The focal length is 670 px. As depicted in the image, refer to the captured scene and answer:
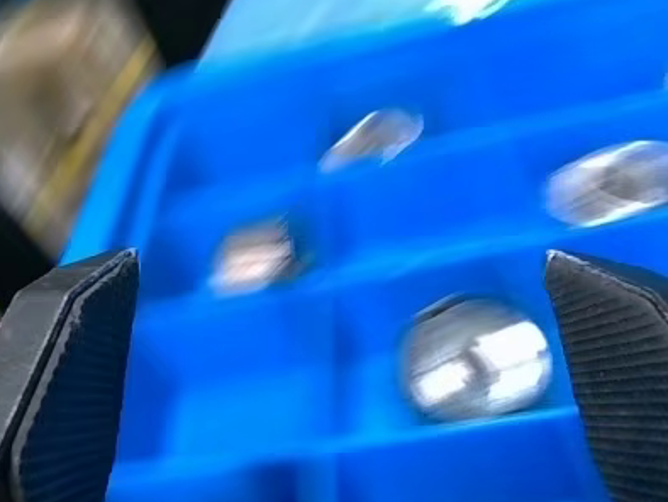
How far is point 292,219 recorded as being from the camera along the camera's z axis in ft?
0.660

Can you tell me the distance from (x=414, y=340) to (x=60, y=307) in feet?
0.362

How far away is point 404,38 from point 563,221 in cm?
7.6

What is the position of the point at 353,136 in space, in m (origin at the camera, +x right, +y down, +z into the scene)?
(0.006, -0.039, 0.224)

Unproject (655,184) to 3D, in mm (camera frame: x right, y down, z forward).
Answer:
(86, -18, 187)

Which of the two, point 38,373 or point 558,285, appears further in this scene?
point 558,285

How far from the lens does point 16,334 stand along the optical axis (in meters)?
0.070

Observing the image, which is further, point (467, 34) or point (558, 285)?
point (467, 34)

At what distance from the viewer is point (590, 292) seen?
9.5cm

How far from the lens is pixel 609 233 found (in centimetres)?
16.3

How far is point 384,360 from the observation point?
184 millimetres

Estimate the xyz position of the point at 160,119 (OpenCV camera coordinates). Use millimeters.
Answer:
(-59, -45, 220)

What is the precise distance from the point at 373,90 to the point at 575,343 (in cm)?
14.1

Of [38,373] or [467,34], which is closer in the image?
[38,373]

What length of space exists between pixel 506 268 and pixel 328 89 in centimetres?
9.0

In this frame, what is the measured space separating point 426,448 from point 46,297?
0.089 metres

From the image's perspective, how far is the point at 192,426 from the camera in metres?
0.184

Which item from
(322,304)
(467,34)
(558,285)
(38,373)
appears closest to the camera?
(38,373)

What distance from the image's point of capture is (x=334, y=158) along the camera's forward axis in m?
0.220

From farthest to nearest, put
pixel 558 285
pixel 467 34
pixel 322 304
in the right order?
pixel 467 34, pixel 322 304, pixel 558 285

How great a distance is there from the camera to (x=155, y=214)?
208mm

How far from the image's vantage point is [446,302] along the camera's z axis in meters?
0.174

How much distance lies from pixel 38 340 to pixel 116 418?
0.021 metres
